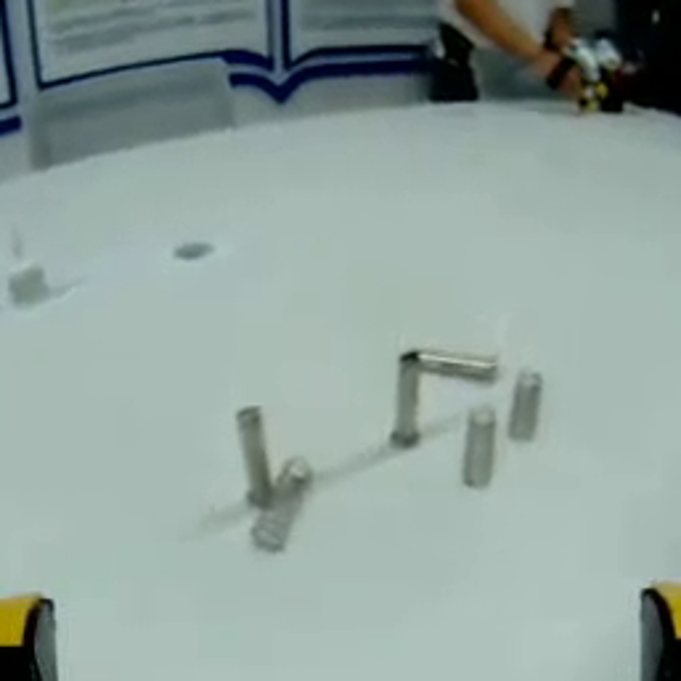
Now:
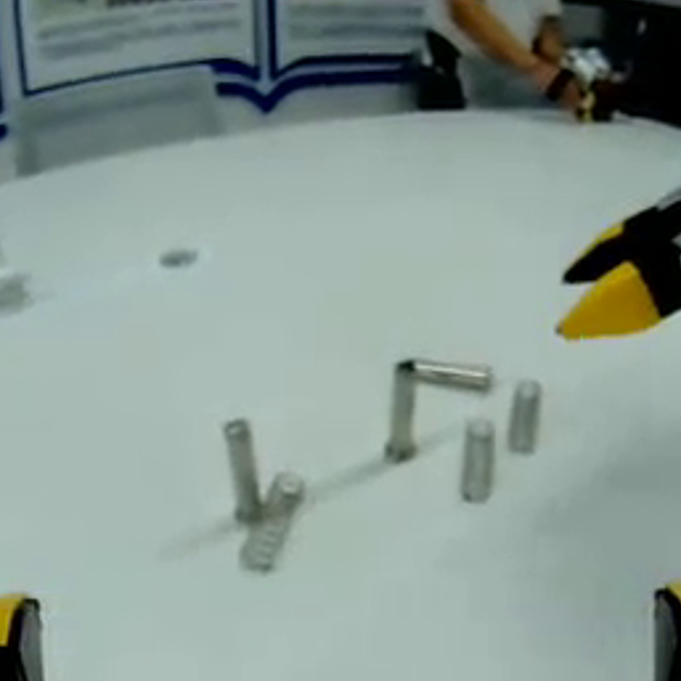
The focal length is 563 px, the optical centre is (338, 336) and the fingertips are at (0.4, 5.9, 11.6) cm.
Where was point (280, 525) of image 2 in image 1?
[289, 508]
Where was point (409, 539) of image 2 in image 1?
[413, 522]
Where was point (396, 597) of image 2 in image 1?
[399, 576]
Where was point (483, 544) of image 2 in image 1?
[485, 527]
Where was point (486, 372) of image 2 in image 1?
[489, 363]
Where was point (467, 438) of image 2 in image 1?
[470, 426]
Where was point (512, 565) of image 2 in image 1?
[512, 548]
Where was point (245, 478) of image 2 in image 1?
[256, 463]
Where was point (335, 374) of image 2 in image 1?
[343, 363]
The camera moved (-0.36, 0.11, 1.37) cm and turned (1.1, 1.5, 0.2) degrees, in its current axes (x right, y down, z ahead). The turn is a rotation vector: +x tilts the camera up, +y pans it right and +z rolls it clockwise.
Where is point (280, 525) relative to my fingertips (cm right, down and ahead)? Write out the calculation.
In image 1: (289, 508)
Lens distortion: small
Corrected for the turn = (289, 508) rotated by (-1.1, -1.5, -0.2) degrees = (274, 521)
Parallax in x = 274 - 280 = -6 px, too small to triangulate
Depth ≈ 26.1 cm
Right of the camera ≈ -2.8 cm
Down from the camera ≈ 9.1 cm
Offset = (right, down, depth) - fingertips = (-2.8, 9.1, 26.1) - (0.4, 5.9, 11.6) = (-3.2, 3.2, 14.5) cm
Between the fingers? no
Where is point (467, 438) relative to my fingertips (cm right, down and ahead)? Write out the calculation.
In image 1: (470, 426)
Lens distortion: small
Corrected for the turn = (470, 426) rotated by (-1.1, -1.5, -0.2) degrees = (455, 436)
Parallax in x = 455 - 467 = -12 px
Pixels from centre = 455 - 338 = 117 px
Depth = (focal length · move right - pixels from centre · move ahead) / parallax = (563 · (-0.36) - 117 · 1.37) / (-12) = (-202.68 - 160.29) / (-12) = -362.97 / (-12) = 30.2 cm
Right of the camera ≈ 7.2 cm
Down from the camera ≈ 5.6 cm
Offset = (right, down, depth) - fingertips = (7.2, 5.6, 30.2) - (0.4, 5.9, 11.6) = (6.8, -0.3, 18.6) cm
Between the fingers? no
